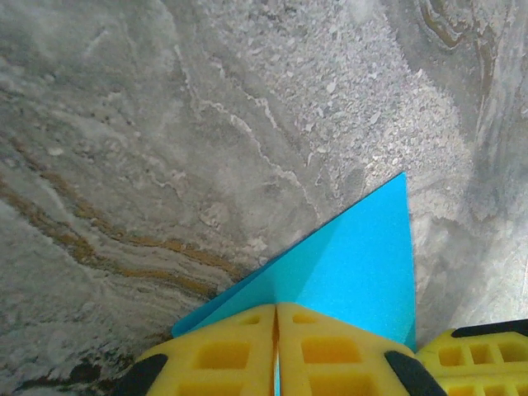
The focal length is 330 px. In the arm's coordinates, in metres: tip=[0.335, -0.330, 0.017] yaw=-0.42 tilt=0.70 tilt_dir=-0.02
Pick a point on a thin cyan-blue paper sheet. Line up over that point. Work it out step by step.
Thin cyan-blue paper sheet: pixel (349, 271)
Where the gripper would land: (270, 318)
Offset right in the image: about 0.034 m
Offset up in the image: about 0.007 m
Image right, in the arm's axes = (cos(yaw), sin(yaw)) = (cos(-0.42), sin(-0.42)) = (0.913, -0.408)
Image up, in the arm's axes = (-sin(yaw), cos(yaw)) = (0.408, 0.913)
Move = offset right * image right + offset up * image up = 0.034 * (0.913, -0.408) + 0.007 * (0.408, 0.913) = (0.034, -0.007) m
Target = tip + move = (0.335, -0.330) + (0.034, -0.007) = (0.369, -0.337) m
Length of the move = sqrt(0.034^2 + (-0.007)^2) = 0.035 m
Lined up before the move (within 0.02 m)? 0.035 >= 0.02, so no
